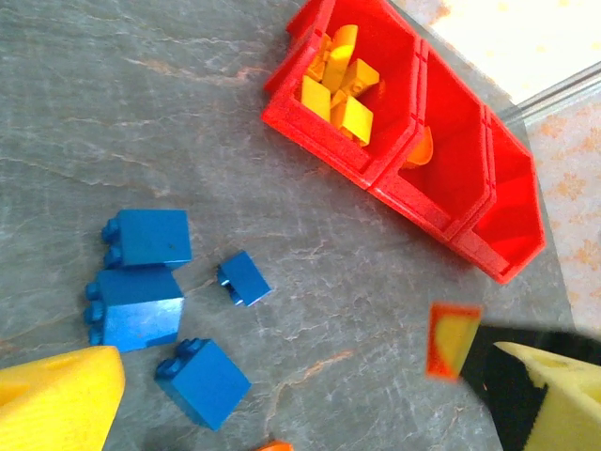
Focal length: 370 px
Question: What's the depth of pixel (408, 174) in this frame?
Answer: About 437 mm

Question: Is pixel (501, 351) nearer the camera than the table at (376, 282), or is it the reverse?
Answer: Pixel (501, 351)

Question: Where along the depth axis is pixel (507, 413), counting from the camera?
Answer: About 82 mm

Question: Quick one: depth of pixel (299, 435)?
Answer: About 262 mm

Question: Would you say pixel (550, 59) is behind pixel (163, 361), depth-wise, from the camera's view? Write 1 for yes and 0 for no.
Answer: 1

